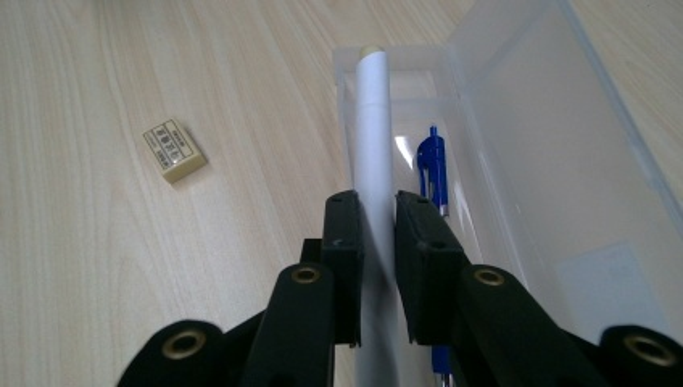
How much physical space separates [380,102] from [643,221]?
3.77 inches

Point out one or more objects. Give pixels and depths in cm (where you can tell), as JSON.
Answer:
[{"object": "clear plastic pencil case", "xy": [564, 162]}, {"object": "white pen", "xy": [374, 152], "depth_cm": 9.3}, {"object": "blue pen", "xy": [432, 165], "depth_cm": 19.6}, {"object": "small beige eraser", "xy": [173, 149], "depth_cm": 19.0}]

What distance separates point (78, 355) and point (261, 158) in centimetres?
12.8

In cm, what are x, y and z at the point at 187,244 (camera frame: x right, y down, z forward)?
(-8.0, 2.7, 18.2)

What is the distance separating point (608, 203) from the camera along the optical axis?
4.94 inches

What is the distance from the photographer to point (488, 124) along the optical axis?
0.621ft

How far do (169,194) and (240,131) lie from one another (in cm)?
5.4

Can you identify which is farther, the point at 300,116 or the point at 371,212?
the point at 300,116

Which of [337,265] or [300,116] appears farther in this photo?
[300,116]

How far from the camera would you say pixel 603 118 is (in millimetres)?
127

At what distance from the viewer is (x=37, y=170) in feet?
0.637

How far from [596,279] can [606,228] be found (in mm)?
20

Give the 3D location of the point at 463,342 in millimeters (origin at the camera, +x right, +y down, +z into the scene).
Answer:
(23, 28, 66)

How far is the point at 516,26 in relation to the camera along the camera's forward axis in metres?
0.167

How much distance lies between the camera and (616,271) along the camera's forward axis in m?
0.123

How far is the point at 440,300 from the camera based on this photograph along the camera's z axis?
2.77 inches

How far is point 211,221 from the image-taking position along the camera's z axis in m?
0.187

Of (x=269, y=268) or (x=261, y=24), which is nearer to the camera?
(x=269, y=268)
